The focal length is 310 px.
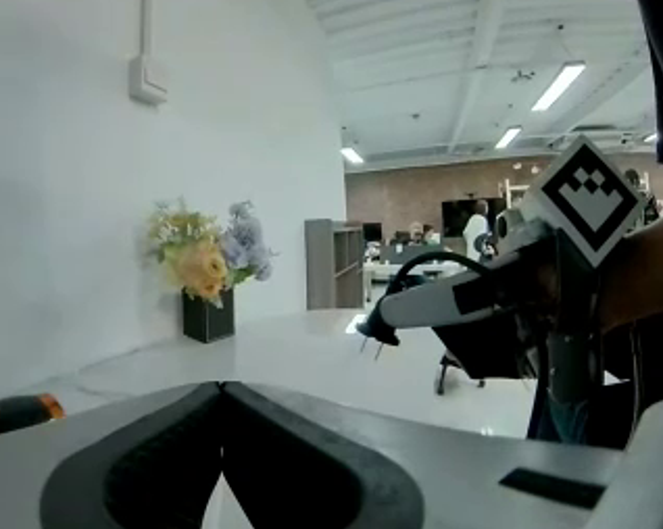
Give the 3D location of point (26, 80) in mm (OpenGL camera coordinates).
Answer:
(-465, 301, -289)

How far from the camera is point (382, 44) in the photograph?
2.910 metres

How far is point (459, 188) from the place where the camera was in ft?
18.629

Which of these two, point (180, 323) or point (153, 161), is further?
point (180, 323)

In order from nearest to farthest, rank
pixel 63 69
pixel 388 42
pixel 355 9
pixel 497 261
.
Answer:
pixel 497 261
pixel 63 69
pixel 355 9
pixel 388 42

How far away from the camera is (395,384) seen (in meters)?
0.543

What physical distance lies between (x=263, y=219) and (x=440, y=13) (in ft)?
9.017

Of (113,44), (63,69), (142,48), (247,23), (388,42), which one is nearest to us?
(63,69)

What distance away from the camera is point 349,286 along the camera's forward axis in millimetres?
2047

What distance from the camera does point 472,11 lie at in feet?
7.805

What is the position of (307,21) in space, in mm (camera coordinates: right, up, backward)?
(-56, 1739, -1930)

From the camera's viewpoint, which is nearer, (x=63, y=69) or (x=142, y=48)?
(x=63, y=69)

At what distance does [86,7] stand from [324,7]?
249.8cm

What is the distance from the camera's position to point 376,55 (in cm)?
310.4

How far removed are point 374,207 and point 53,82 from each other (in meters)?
5.426

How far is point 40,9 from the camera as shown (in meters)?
0.280

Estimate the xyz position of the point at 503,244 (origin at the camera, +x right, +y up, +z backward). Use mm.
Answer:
(143, 14, -265)

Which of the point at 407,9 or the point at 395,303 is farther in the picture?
the point at 407,9

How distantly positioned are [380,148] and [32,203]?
5.934 m

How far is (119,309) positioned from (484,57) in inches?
159.51

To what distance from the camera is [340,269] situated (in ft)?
6.101

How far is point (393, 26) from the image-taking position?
2.593 meters

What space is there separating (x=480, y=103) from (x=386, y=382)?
16.476 ft
